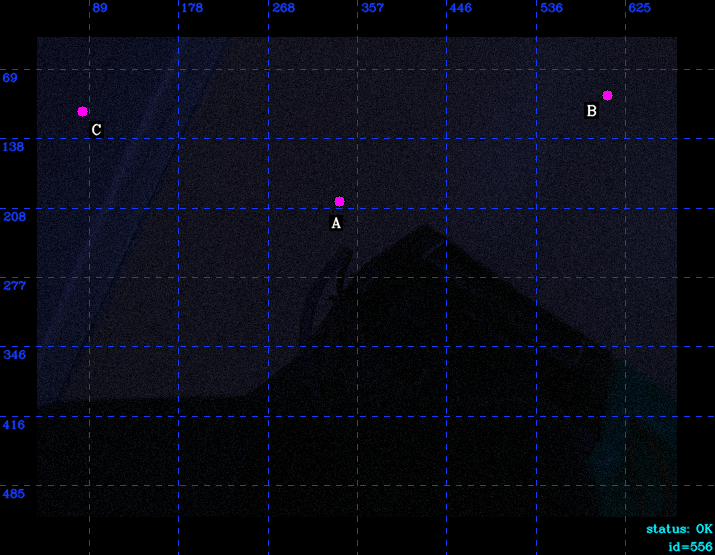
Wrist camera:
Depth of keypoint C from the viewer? It's about 27.6 cm away.
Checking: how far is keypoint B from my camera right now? Somewhere near 24.0 cm.
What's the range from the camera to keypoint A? It's about 26.8 cm away.
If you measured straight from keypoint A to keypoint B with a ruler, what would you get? Straight line: 18.0 cm.
